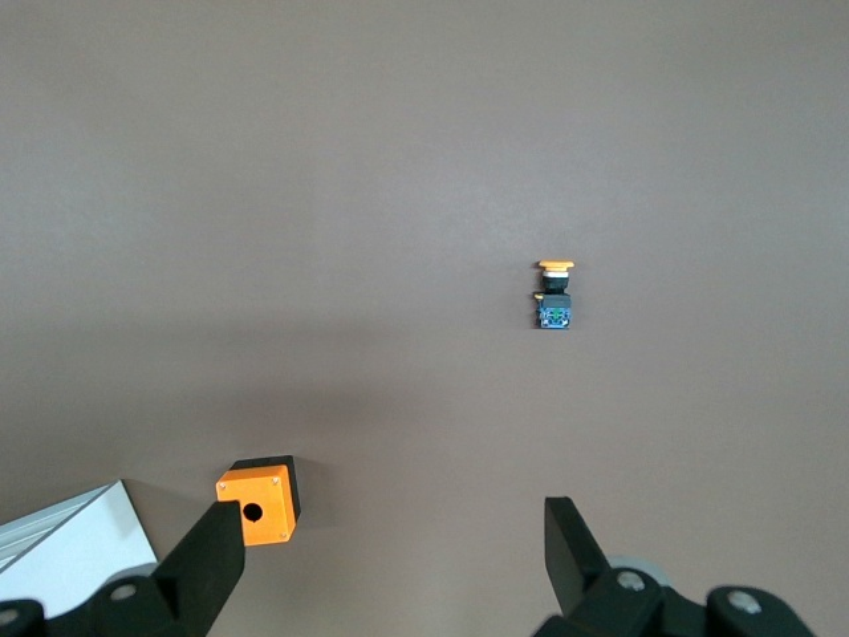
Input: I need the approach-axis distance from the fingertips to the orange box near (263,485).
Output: about 15.1 inches
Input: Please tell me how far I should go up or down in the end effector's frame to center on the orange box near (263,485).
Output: down 6.5 inches
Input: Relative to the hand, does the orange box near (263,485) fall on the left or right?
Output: left
